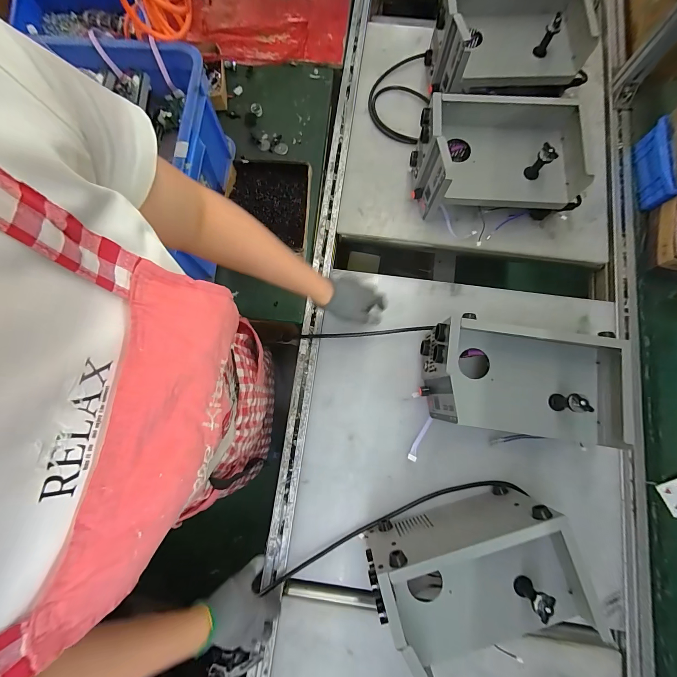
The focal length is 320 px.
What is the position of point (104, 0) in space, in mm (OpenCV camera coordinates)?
(-525, -759, 708)

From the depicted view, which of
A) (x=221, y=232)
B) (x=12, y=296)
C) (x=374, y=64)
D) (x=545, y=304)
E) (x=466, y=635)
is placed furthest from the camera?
(x=374, y=64)

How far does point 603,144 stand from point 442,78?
0.404 m

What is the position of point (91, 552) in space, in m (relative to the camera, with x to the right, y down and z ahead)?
(-0.146, 0.127, 0.187)

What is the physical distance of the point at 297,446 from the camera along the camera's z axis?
2.020 feet

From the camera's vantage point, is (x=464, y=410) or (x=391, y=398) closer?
(x=464, y=410)

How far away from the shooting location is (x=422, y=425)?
23.85 inches

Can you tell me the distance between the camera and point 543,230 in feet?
2.247

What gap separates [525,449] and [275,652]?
577 mm

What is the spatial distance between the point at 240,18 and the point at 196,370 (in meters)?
1.015

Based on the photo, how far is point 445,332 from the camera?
0.515 meters

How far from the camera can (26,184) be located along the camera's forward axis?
0.151m

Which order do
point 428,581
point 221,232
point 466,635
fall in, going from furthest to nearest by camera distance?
point 428,581 → point 466,635 → point 221,232

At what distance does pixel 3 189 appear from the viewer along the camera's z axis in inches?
5.58

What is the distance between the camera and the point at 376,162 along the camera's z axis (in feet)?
2.385

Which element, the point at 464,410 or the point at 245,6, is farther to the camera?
the point at 245,6

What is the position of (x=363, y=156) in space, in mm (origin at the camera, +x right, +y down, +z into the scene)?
(57, -420, 728)

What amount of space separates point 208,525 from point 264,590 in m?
0.818

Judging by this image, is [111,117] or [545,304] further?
[545,304]

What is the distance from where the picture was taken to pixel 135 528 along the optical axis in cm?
20.7

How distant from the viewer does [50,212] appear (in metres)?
0.157

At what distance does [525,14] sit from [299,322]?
832 millimetres

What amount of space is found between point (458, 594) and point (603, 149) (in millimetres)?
966
